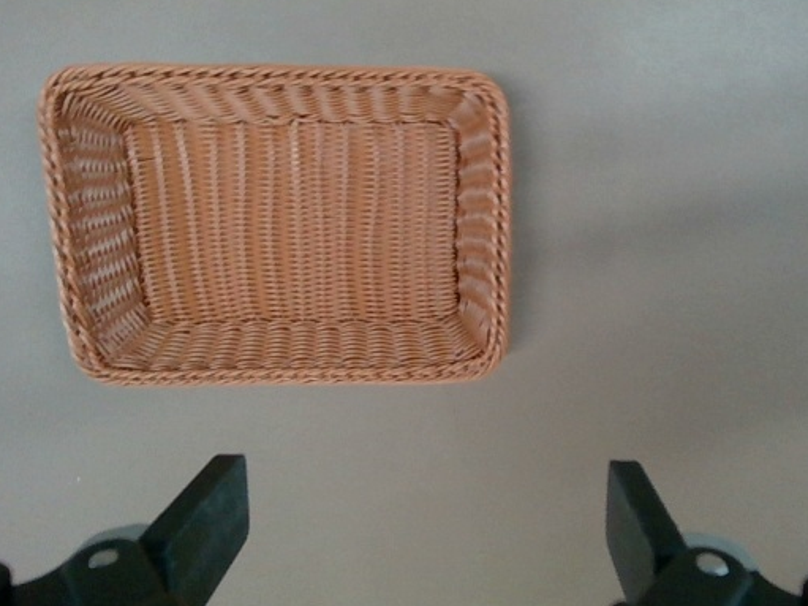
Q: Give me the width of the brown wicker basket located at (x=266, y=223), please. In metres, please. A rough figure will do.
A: Maybe 0.24 metres.
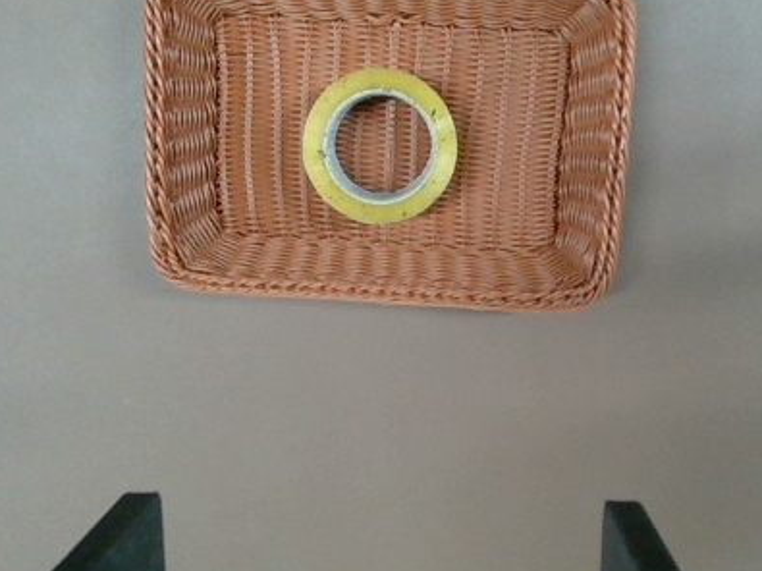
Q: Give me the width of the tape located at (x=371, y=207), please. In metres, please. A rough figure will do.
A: Maybe 0.11 metres.
